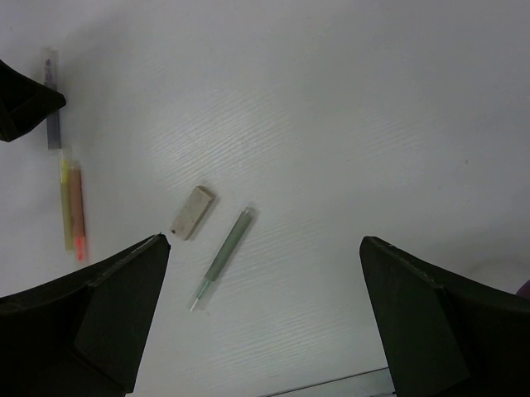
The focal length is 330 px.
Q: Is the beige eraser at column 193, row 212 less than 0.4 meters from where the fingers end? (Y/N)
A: Y
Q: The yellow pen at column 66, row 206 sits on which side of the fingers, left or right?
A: Left
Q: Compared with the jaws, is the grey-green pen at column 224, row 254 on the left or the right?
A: Left
